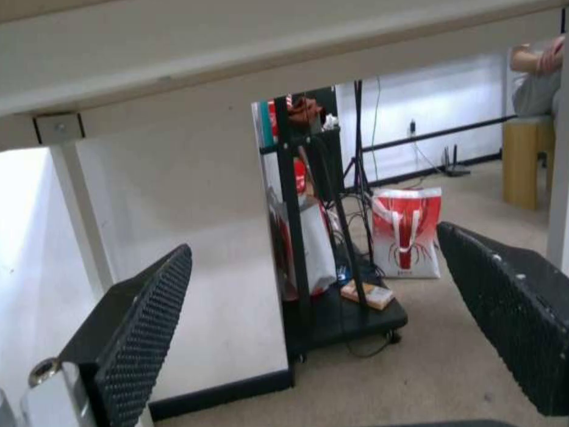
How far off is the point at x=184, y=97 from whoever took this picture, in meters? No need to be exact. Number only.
0.66
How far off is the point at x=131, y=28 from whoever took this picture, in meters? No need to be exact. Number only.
0.22
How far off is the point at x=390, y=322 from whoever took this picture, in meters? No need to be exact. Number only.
0.99
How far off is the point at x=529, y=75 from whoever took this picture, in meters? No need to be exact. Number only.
1.70
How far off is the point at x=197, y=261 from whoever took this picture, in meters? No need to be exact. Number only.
0.84
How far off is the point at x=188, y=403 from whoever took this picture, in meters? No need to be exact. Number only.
0.92
